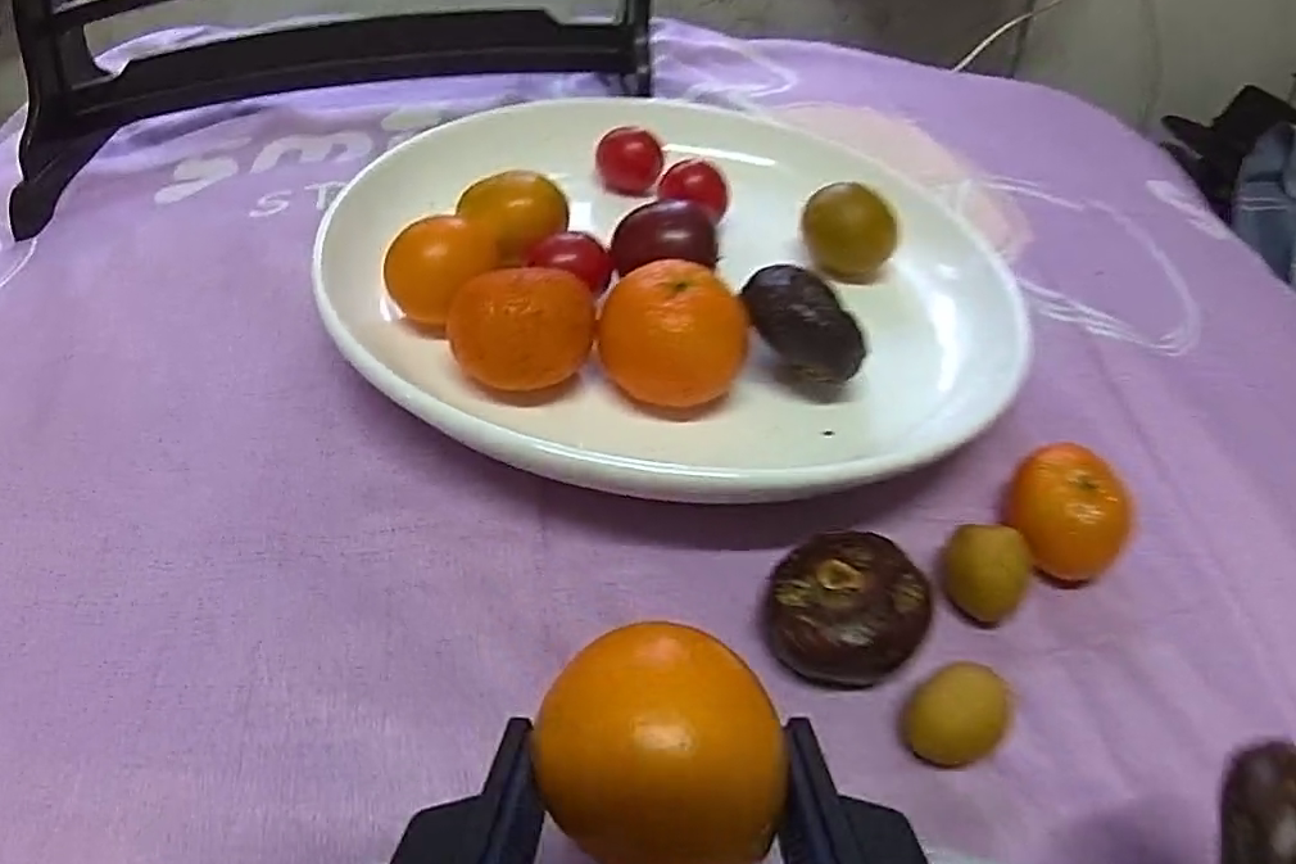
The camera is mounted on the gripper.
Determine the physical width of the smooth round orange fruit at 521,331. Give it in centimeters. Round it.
Close to 4 cm.
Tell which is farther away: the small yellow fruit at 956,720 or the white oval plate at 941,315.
The white oval plate lies farther out.
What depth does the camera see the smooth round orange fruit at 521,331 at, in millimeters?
Its depth is about 212 mm.
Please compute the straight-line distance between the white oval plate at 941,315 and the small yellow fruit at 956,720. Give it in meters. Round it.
Around 0.18 m, point to point.
